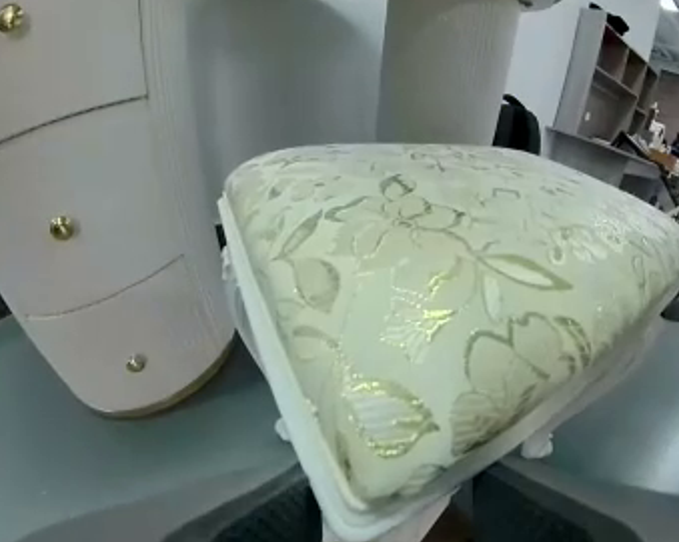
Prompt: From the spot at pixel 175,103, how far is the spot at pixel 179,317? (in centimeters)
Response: Approx. 31.4cm

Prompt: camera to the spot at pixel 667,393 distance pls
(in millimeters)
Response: Approx. 406mm

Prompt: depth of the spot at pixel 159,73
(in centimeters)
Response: Approx. 33.2cm

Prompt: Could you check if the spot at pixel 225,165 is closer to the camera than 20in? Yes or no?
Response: No

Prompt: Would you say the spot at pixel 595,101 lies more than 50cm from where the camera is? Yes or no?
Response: Yes

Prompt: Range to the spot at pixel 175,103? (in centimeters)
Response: Approx. 37.6cm

